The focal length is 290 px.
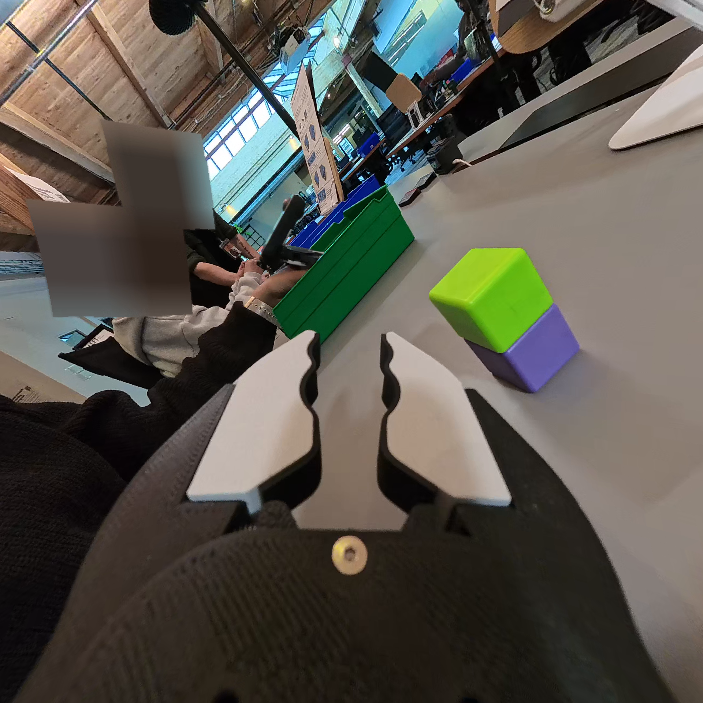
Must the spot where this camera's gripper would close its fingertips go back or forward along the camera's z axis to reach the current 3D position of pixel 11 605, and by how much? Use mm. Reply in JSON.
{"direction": "forward", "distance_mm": 39}

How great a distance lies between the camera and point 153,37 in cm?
362.8

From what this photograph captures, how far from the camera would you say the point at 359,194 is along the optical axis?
0.85 m

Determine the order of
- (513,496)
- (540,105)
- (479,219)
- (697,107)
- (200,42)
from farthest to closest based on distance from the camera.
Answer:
(200,42) > (540,105) > (479,219) > (697,107) > (513,496)

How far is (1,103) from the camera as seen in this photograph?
94.52 inches

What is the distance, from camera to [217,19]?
421.3 cm

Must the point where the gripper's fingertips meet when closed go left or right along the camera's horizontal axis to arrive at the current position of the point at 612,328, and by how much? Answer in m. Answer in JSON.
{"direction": "right", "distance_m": 0.157}

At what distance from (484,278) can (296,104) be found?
144.1 centimetres

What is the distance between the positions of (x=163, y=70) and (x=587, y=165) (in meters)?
6.12

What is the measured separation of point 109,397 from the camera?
1.235 ft

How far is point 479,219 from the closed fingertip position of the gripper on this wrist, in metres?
0.35

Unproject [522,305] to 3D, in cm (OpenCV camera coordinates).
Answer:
(9.1, -2.5, 15.7)

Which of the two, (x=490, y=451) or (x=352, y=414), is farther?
(x=352, y=414)

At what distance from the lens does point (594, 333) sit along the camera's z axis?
183mm

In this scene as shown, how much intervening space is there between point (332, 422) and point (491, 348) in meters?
0.20

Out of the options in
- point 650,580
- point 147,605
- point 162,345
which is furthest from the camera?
point 162,345

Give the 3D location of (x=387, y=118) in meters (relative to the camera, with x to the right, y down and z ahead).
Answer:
(0.573, -3.741, 4.735)

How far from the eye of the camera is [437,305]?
0.591ft

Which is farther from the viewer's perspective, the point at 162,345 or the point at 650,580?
the point at 162,345

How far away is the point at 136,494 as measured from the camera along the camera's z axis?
6.3 cm

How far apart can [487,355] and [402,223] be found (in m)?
0.39

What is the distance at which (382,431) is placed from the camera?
0.259 feet

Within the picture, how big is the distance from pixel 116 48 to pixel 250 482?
4971 millimetres

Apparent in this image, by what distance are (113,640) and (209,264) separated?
1364mm

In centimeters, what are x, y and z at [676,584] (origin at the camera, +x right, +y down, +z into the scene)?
(11.3, 8.1, 10.3)

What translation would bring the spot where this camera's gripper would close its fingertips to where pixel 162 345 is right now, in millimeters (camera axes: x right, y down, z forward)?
(-588, -11, 772)
